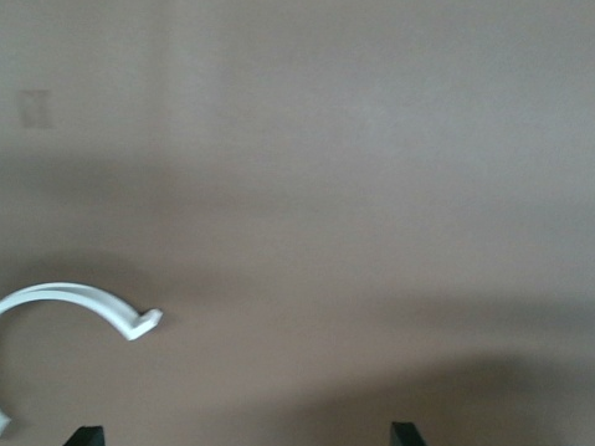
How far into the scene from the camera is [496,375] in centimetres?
48.0

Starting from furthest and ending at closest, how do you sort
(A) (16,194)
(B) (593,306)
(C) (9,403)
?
(B) (593,306)
(C) (9,403)
(A) (16,194)

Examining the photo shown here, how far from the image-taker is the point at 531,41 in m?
0.42

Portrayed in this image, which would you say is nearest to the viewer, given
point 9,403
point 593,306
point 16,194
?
point 16,194

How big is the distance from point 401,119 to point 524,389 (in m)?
0.30

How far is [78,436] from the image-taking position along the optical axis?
0.14 meters

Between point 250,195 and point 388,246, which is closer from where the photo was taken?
point 250,195

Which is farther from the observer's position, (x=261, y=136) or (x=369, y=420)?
(x=369, y=420)

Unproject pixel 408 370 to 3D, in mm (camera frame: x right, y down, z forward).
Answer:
(108, 144, 465)

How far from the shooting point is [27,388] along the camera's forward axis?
414 mm

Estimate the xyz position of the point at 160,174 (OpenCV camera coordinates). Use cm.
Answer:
(-11.4, -4.0, 39.9)

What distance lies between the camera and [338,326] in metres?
0.45

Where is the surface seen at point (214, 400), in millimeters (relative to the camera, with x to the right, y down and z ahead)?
(-79, 168, 442)

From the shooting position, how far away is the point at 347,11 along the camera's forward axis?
398 mm

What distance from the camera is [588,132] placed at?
447mm

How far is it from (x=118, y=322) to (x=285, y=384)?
16.4 cm

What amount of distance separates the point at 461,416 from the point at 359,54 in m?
0.36

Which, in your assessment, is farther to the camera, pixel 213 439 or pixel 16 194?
pixel 213 439

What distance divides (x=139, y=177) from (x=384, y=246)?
0.727ft

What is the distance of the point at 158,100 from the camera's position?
388 mm

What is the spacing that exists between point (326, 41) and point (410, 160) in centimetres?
12.3

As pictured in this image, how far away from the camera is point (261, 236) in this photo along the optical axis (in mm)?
421

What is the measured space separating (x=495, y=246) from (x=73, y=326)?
390mm
